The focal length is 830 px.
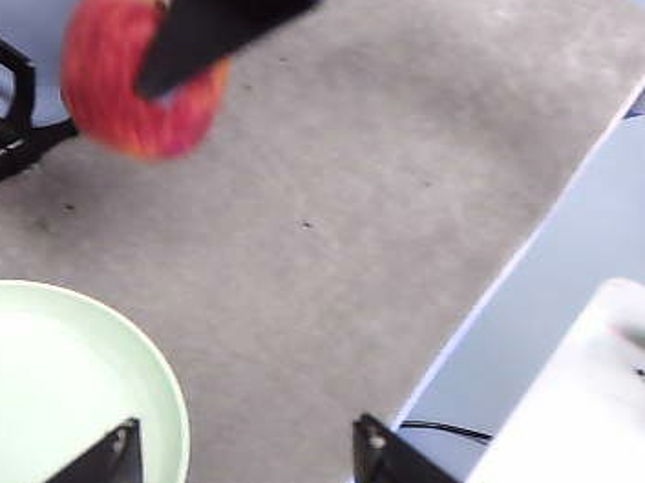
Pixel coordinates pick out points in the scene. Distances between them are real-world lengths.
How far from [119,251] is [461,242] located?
24.5cm

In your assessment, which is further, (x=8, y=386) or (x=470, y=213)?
(x=470, y=213)

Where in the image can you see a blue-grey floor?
(602, 203)

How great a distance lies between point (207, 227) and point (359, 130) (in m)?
0.165

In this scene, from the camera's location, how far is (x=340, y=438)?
484 mm

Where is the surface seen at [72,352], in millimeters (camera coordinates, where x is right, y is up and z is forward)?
(-144, -64, 466)

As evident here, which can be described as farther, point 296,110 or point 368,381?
point 296,110

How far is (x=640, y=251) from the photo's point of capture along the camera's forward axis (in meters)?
1.811

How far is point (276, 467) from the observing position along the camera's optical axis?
46.2 centimetres

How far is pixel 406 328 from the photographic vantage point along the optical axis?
1.794ft

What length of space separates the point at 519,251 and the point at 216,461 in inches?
11.25

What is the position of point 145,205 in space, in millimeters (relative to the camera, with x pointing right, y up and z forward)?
(-121, 25, 562)

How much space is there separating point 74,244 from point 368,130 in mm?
256

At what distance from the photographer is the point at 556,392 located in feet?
1.805

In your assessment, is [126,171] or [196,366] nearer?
[196,366]

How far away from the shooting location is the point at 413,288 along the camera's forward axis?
22.49 inches

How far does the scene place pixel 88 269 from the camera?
0.517 meters

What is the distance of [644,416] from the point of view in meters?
0.553
